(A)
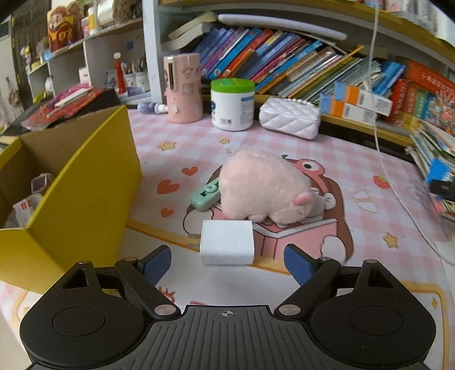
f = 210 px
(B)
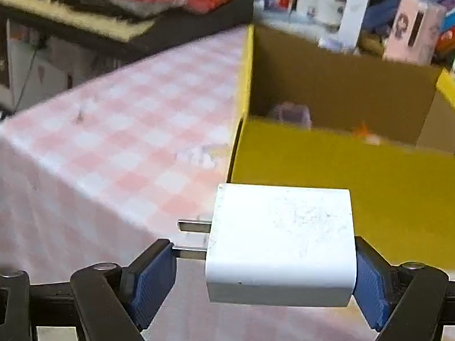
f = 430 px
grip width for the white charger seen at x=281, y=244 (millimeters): 48
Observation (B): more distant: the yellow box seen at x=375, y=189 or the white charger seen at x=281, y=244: yellow box
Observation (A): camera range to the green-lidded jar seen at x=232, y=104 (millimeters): 392
